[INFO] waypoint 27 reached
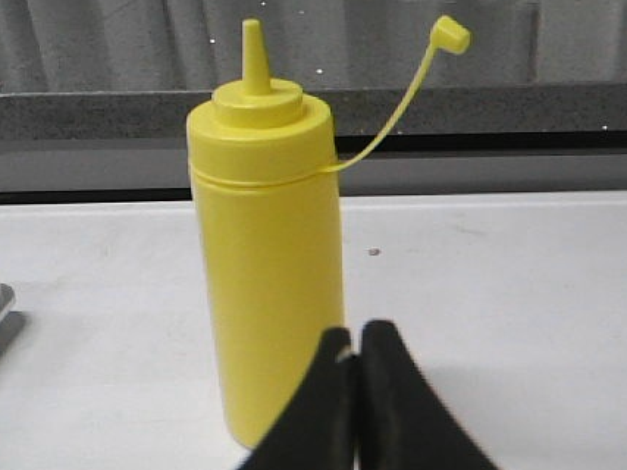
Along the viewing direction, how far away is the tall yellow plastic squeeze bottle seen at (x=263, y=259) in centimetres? 30 centimeters
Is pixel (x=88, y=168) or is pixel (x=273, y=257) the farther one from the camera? pixel (x=88, y=168)
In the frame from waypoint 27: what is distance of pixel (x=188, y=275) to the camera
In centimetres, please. 51 centimeters
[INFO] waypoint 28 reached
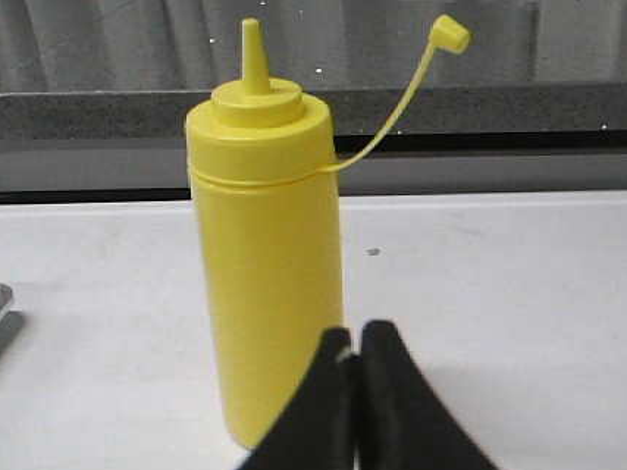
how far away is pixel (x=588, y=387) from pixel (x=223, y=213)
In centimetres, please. 22 centimeters
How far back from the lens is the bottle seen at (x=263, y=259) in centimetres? 30 centimeters
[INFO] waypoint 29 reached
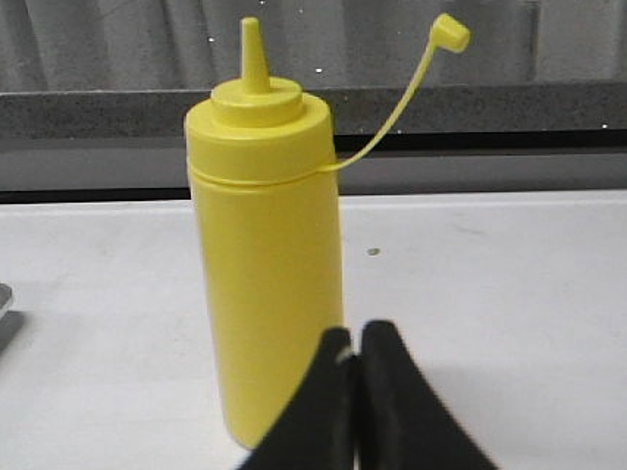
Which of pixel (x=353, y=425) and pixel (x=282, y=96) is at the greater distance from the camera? pixel (x=282, y=96)
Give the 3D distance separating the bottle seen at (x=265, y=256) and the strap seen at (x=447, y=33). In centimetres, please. 12 centimeters
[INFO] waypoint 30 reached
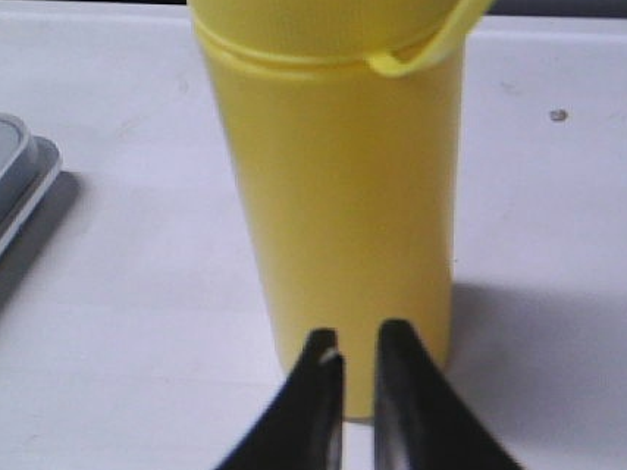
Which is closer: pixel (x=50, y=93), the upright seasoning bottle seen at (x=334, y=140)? the upright seasoning bottle seen at (x=334, y=140)
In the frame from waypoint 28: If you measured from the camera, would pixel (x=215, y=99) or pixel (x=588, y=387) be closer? pixel (x=215, y=99)
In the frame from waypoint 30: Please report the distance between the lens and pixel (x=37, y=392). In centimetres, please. 27 centimeters
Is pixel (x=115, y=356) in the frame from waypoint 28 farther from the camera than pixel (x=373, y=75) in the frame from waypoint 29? no
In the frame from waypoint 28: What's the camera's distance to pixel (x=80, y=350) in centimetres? 44 centimeters
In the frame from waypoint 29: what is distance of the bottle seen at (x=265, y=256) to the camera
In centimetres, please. 30 centimeters
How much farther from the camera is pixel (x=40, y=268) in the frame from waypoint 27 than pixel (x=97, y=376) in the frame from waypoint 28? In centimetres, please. 11 centimeters
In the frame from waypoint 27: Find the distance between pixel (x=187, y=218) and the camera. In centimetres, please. 59 centimeters
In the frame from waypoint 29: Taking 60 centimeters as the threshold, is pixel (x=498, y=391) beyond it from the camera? no
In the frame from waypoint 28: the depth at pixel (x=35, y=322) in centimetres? 47 centimeters
